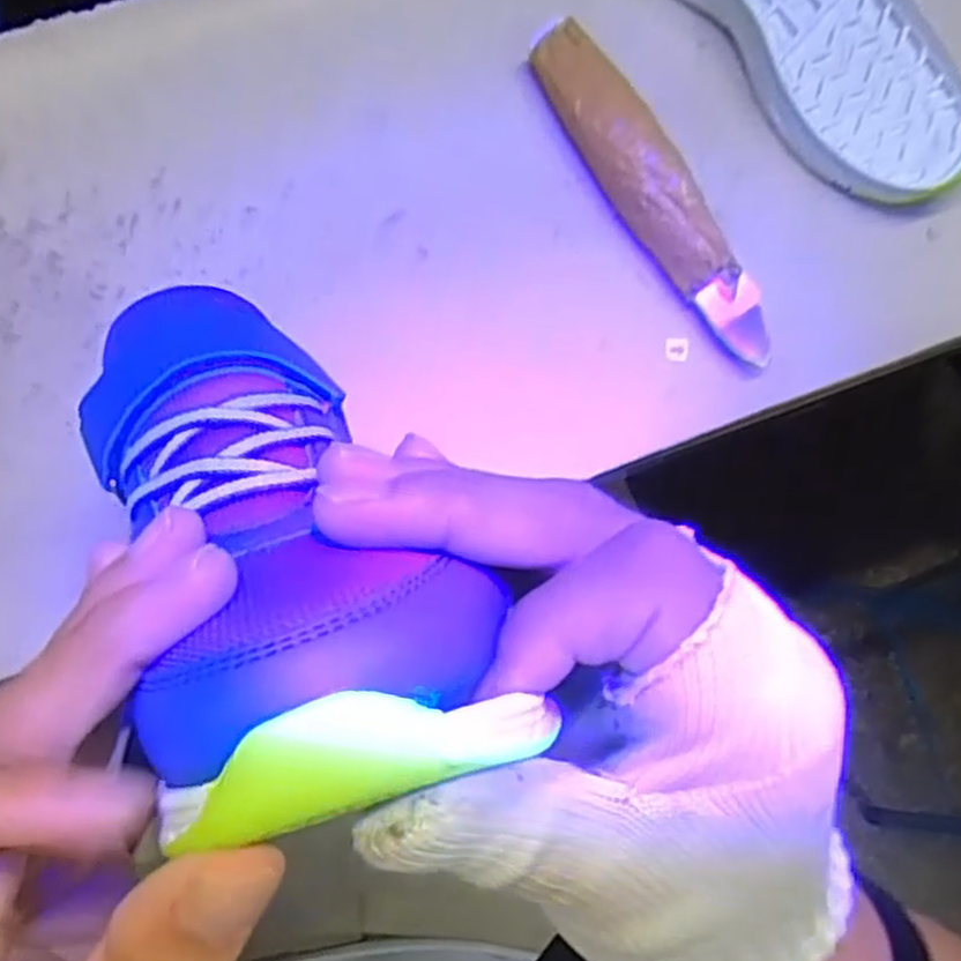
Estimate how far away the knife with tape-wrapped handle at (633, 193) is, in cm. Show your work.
Edge pixels: (546, 31), (766, 362)
Physical size ≈ 17.1 cm
Size in pixels = √((766 - 546)² + (362 - 31)²) = 397 px
Focal length ≈ 860 px
Distance from the camera = focal length × physical size / size in pixels = 860 × 17.1 / 397 = 37.0 cm
